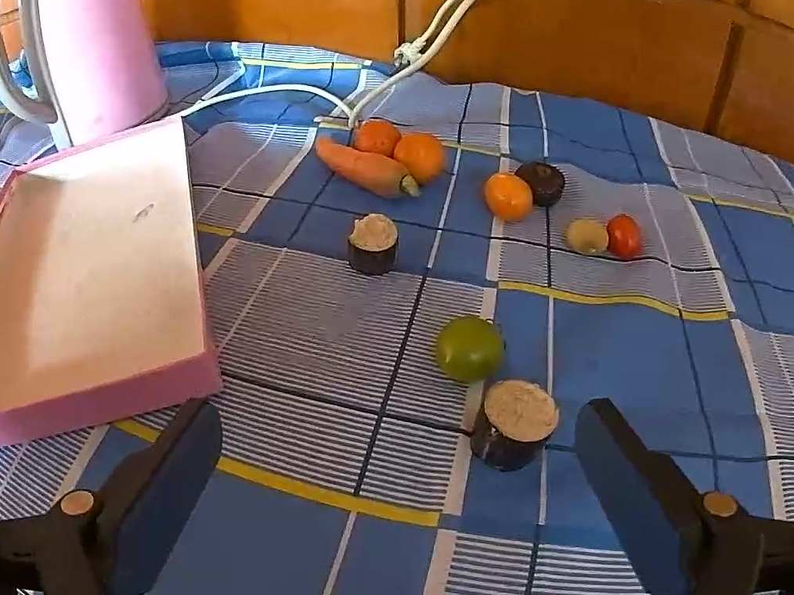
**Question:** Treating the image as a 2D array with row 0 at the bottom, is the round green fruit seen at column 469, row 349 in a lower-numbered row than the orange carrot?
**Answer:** yes

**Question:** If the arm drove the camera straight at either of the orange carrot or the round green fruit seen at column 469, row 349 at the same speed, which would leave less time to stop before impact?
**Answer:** the round green fruit

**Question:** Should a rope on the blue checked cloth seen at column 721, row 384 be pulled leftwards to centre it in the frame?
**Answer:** yes

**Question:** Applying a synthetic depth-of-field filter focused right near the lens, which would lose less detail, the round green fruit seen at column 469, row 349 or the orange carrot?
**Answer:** the round green fruit

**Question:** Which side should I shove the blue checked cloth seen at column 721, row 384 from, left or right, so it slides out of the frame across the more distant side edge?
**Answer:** right

